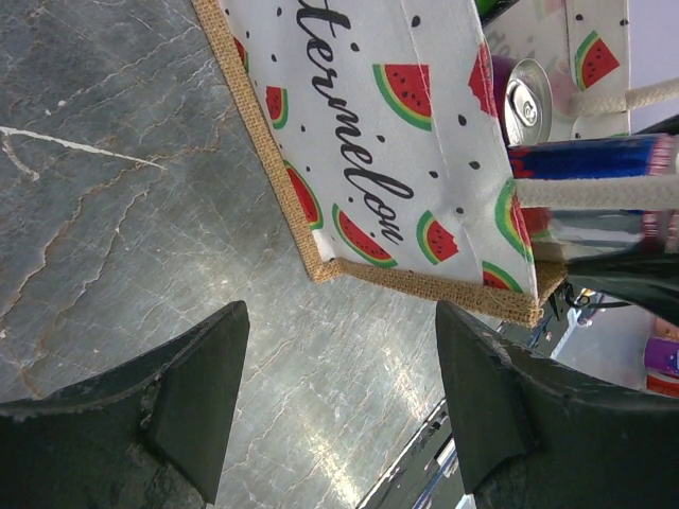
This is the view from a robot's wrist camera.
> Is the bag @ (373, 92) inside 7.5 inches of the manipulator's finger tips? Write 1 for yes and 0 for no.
1
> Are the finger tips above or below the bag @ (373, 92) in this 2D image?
below
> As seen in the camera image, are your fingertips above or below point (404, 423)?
above
